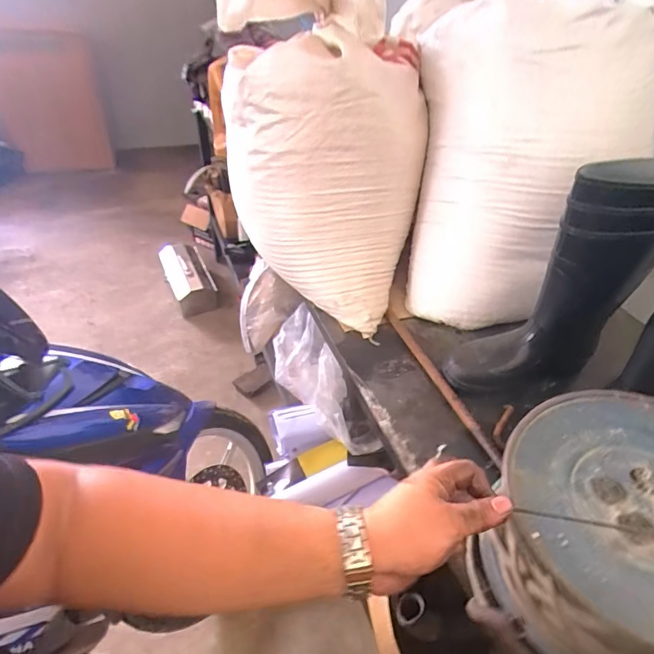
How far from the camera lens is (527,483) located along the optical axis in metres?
0.446

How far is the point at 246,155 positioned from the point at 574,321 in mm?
598

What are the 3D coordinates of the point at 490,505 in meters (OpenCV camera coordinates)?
(0.126, 0.138, 0.348)

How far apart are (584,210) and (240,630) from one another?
4.304 feet

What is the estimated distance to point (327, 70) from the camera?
0.660 m

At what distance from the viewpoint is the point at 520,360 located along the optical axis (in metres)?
0.726

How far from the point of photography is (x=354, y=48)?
65.6 cm

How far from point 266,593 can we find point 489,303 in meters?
0.644

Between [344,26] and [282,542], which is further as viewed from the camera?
[344,26]

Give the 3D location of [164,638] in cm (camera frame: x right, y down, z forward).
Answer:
(-42.2, 81.0, 117.3)

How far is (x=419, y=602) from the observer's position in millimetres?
777

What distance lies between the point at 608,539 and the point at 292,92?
68.0 cm

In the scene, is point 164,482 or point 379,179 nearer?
point 164,482

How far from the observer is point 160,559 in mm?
321

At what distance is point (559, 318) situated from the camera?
2.230 ft

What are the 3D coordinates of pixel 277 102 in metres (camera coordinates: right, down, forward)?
(-0.077, -0.347, 0.697)

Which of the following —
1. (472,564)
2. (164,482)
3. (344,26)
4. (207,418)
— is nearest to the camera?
(164,482)

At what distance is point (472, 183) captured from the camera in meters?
0.760

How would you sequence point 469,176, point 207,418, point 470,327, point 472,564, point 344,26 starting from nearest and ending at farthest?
point 472,564
point 344,26
point 469,176
point 470,327
point 207,418

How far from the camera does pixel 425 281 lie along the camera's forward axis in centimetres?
87.1

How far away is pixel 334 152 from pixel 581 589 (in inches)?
25.44

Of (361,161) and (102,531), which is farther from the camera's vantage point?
(361,161)

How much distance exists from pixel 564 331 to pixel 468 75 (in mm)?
425
